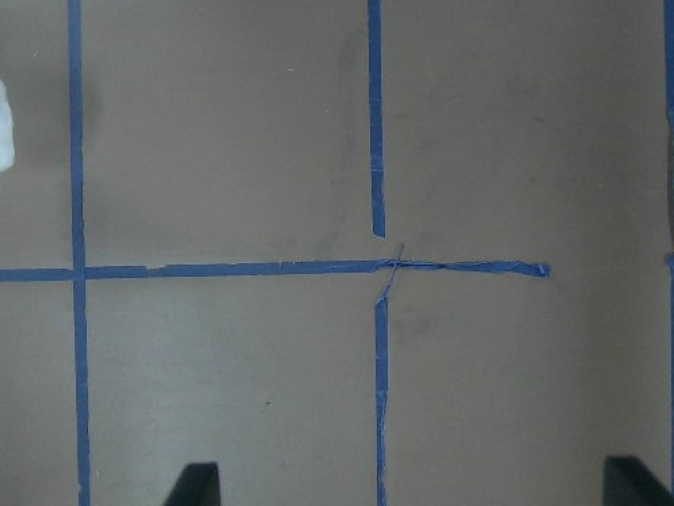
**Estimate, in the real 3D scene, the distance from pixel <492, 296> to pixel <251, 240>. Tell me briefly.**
Roughly 0.200 m.

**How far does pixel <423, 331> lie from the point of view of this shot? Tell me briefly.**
Looks like 0.507 m.

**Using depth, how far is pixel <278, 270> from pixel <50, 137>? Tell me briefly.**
Straight line: 0.213 m.

